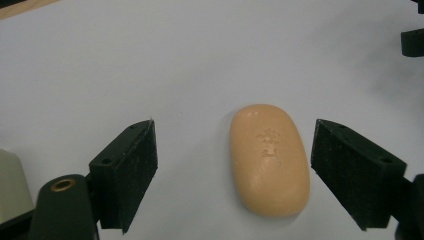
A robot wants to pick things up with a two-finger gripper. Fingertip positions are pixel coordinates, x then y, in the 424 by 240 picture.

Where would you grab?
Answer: [[216, 159], [312, 156]]

